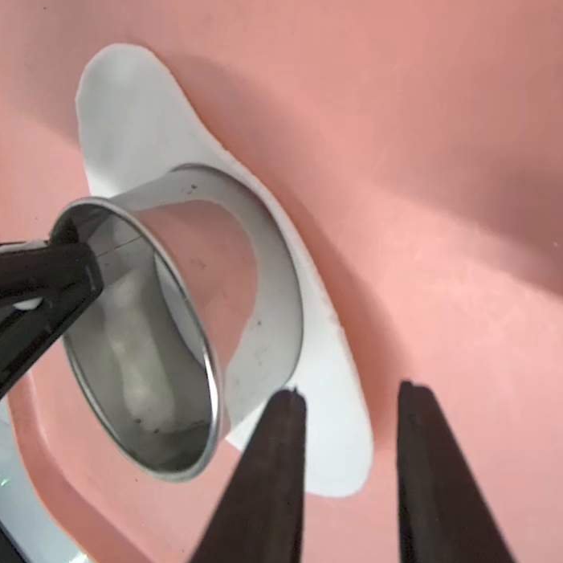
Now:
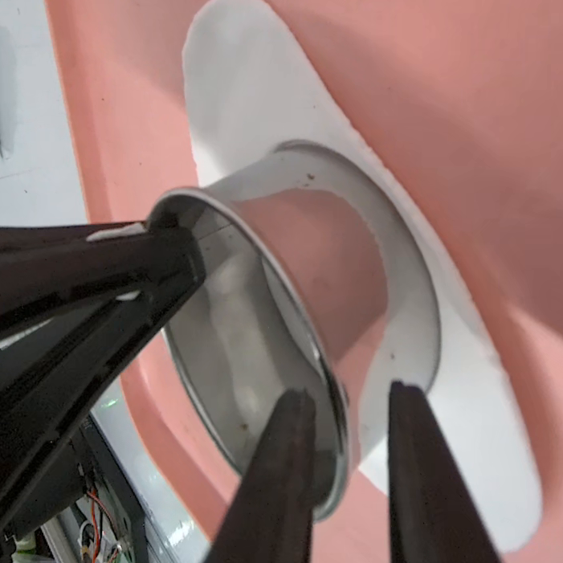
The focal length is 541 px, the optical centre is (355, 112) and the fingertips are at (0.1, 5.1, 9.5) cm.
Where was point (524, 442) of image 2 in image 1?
[360, 399]
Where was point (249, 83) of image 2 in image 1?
[139, 120]
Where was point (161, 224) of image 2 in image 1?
[62, 238]
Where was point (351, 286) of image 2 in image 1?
[228, 272]
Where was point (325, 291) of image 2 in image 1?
[207, 276]
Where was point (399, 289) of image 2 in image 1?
[267, 271]
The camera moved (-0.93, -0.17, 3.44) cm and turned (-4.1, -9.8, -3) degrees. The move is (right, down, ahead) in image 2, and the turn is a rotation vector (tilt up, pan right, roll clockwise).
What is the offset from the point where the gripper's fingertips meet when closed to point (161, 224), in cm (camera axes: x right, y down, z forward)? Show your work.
In image 1: (62, 238)
Lens distortion: small, but non-square pixels can throw off triangulation
Depth by eye ≈ 13.1 cm
Right of the camera ≈ -4.7 cm
Down from the camera ≈ 2.5 cm
From the fingertips = (right, down, depth) − fingertips = (-4.7, 2.5, 13.1) − (0.1, 5.1, 9.5) = (-4.8, -2.6, 3.6) cm
Between the fingers? no
